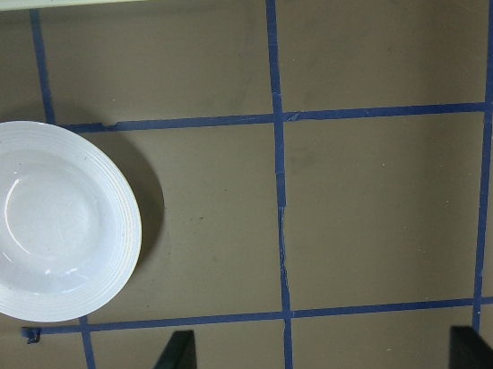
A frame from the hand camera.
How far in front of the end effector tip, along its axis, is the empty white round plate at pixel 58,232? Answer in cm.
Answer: 31.1
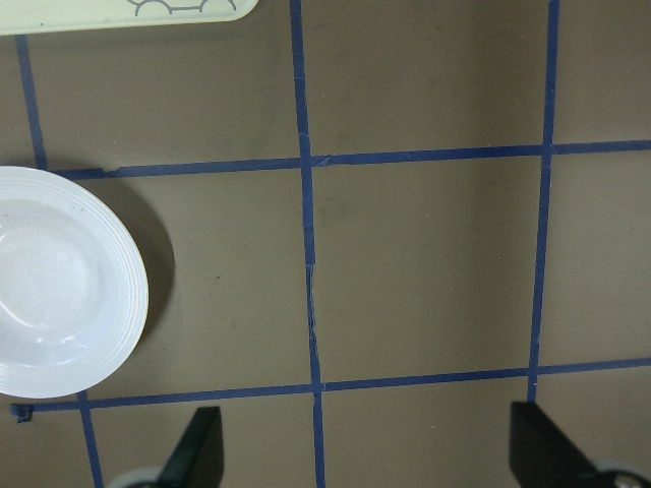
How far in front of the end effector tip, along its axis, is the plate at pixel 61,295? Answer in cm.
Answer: 30.2
